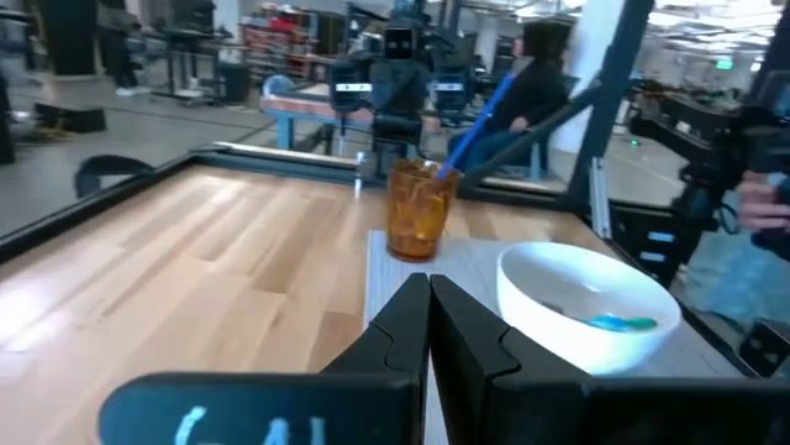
### Tell me the width of the cup at (421, 193) in the real world.
1. 8 centimetres
2. 4 centimetres
1

### How long is the cup at (421, 193)?
1. 13 centimetres
2. 21 centimetres
1

### how far apart the white bowl at (556, 273) and the cup at (421, 193)
1. 39 centimetres
2. 84 centimetres
3. 18 centimetres
4. 8 centimetres
3

